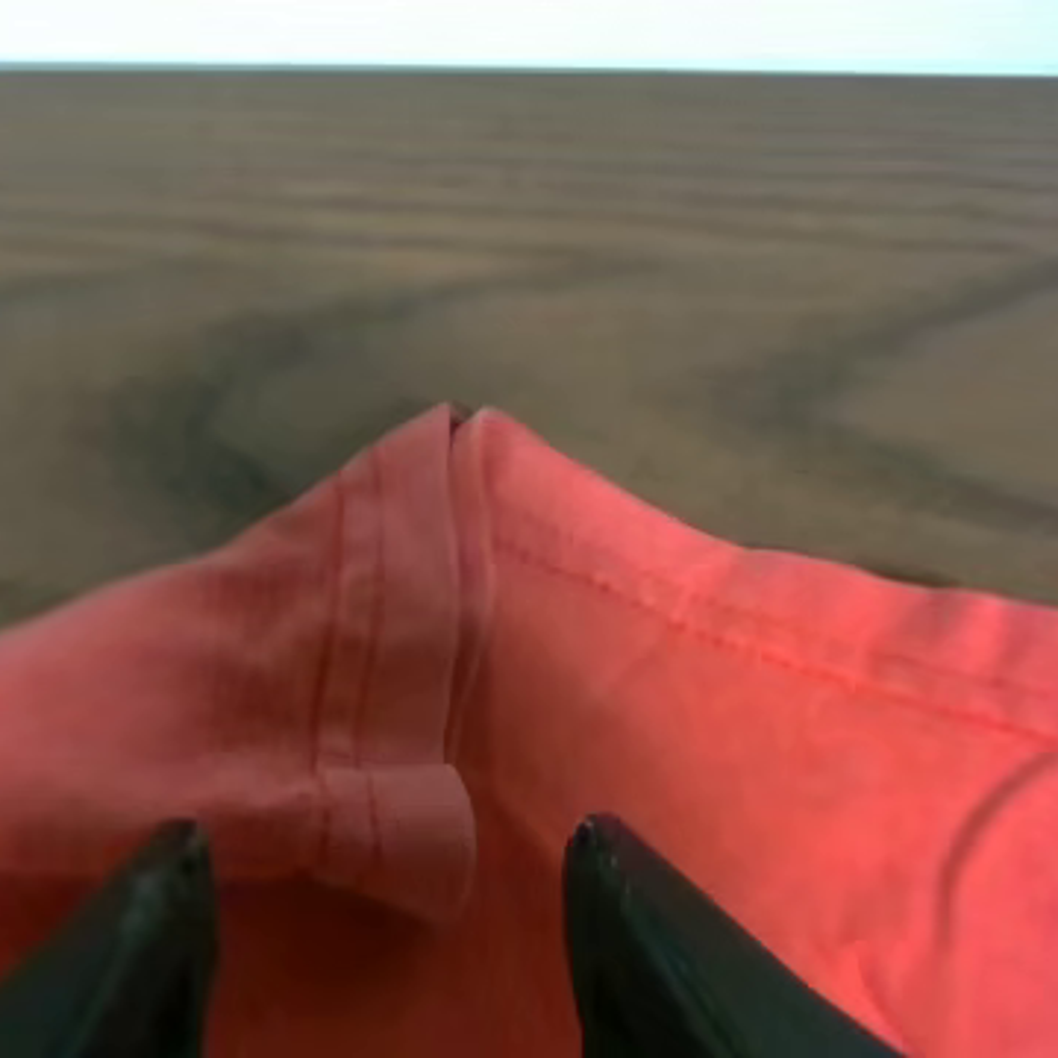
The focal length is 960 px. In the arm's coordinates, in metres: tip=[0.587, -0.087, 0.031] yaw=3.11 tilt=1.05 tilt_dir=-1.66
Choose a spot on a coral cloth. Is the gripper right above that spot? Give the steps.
Coral cloth: pixel (465, 659)
Spot straight below the gripper: (357, 926)
Gap right in the picture ≈ 0.014 m
Gap up in the picture ≈ 0.035 m
Picture right, in the arm's axes = (cos(yaw), sin(yaw)) = (cos(3.11), sin(3.11)) = (-1.000, 0.032)
Picture up, in the arm's axes = (-sin(yaw), cos(yaw)) = (-0.032, -1.000)
Move = gap right × picture right + gap up × picture up = 0.014 × (-1.000, 0.032) + 0.035 × (-0.032, -1.000) = (-0.015, -0.035) m
Goal = tip + move = (0.587, -0.087) + (-0.015, -0.035) = (0.572, -0.122) m
Distance to move = √((-0.015)² + (-0.035)²) = 0.038 m
Lined up (within 0.02 m)? 0.038 ≥ 0.02, so no
